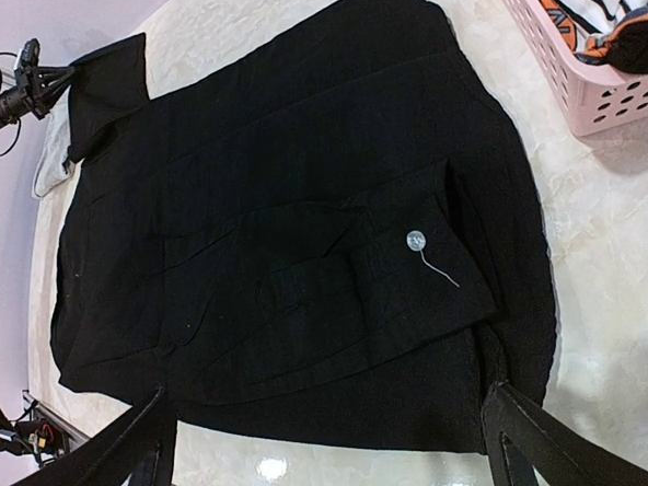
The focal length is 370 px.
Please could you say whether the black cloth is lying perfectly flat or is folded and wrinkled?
Folded and wrinkled

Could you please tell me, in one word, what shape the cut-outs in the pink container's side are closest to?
Oval

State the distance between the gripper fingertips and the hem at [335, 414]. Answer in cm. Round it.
About 15cm straight-line.

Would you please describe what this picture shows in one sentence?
A black piece of fabric or clothing lies on a pale, glossy surface with a small round silvery item and a pale thread on top of it, a pink basket at the upper right and dark gripper parts at the edges.

